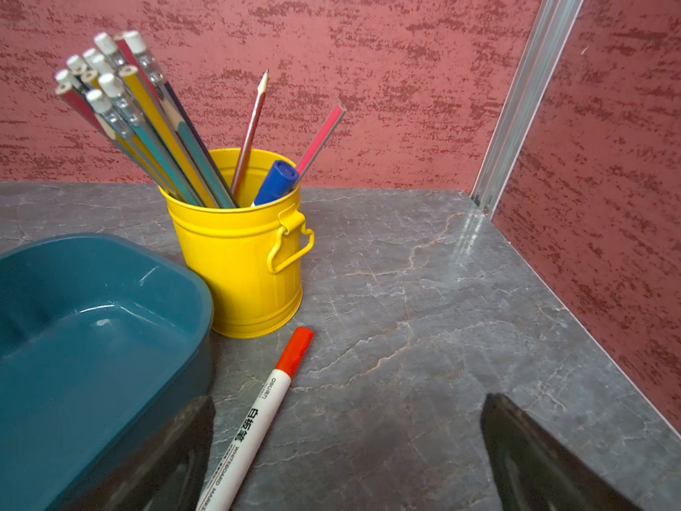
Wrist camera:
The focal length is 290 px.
- Would you say the end effector should go up or down, in its camera view, to point directly at the marker at column 220, row 490?
- Direction: down.
- Along the tool's pointing axis, how far past the tip is the marker at column 220, row 490?
- 1.9 centimeters ahead.
- Tell me whether the marker at column 220, row 490 is left or right of the end effector.
- Hmm, left.
